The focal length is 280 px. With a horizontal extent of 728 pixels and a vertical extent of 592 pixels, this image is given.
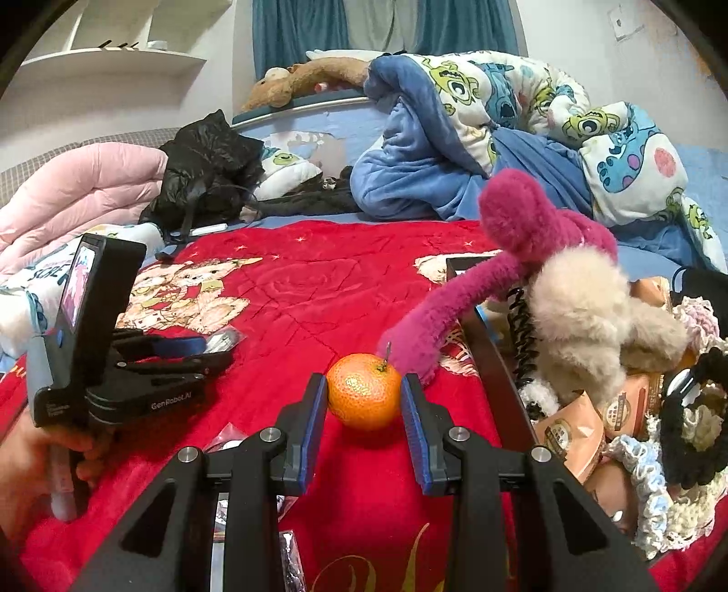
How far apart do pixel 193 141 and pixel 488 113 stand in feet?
3.629

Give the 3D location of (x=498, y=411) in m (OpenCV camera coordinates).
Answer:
(0.079, 0.059, 0.141)

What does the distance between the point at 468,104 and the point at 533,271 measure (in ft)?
2.278

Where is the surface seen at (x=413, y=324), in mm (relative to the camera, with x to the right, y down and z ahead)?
(34, 10, 184)

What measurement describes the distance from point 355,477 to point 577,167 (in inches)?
34.87

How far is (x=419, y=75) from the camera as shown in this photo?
0.523 m

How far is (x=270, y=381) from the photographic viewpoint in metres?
0.198

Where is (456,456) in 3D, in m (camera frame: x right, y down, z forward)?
(0.028, 0.043, 0.071)

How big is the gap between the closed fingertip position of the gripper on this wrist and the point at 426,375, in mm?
55

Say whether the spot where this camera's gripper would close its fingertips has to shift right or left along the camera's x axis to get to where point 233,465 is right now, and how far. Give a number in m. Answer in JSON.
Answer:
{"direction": "left", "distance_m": 0.036}

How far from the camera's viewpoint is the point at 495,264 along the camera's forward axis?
0.595 ft

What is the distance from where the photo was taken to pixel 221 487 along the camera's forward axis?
6.1cm

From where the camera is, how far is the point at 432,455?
71mm

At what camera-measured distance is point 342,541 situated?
0.307 feet

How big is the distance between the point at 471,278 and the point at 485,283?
0.036 feet

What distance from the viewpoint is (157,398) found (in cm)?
12.5

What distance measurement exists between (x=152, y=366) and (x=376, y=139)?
3.934ft

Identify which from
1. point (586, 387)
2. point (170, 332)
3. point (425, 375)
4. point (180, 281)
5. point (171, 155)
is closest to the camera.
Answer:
point (586, 387)

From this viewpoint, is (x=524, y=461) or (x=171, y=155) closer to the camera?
(x=524, y=461)

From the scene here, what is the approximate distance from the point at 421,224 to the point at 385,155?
282mm

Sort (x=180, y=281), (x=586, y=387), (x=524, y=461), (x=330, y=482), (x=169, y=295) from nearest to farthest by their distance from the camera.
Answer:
(x=524, y=461) < (x=586, y=387) < (x=330, y=482) < (x=169, y=295) < (x=180, y=281)

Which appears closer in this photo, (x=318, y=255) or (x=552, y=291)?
(x=552, y=291)

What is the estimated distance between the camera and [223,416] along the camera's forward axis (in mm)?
164

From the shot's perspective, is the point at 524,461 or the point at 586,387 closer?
the point at 524,461

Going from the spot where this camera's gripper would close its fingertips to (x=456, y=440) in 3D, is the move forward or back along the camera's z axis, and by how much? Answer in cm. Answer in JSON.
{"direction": "back", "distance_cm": 5.6}

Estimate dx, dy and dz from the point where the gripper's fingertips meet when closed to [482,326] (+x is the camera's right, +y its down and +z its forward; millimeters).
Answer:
(80, -25, 49)

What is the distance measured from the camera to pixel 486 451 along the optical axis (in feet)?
0.221
